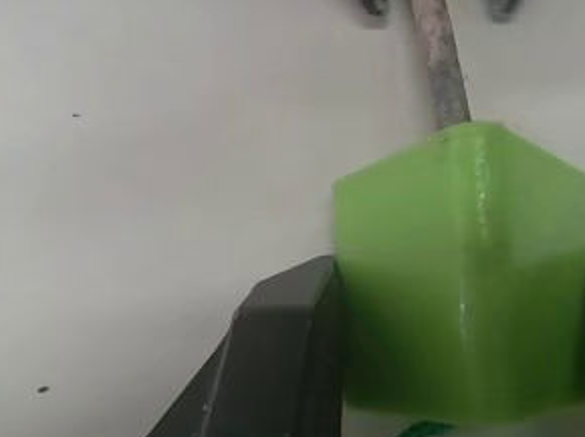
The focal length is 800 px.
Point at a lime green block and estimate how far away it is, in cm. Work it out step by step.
Pixel: (464, 232)
Endpoints: (461, 125), (465, 423)
Apparent size = sqrt((465 - 461)^2 + (423 - 125)^2) = 298 px
Real size: about 3.0 cm
Depth = focal length * real size / apparent size = 800 * 3.0 / 298 = 8.1 cm
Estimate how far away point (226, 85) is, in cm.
11.1
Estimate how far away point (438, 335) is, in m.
0.082
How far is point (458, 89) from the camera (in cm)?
10.8
